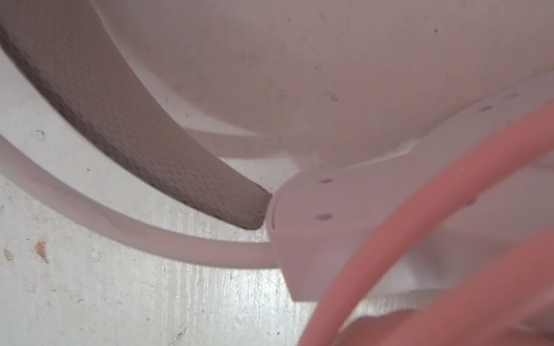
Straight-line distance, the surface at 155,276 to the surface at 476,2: 140 millimetres.
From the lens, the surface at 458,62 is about 132 millimetres away.
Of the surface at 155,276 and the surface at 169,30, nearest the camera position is the surface at 169,30.
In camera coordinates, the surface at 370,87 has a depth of 135 millimetres.
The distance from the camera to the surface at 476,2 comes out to 127 millimetres.
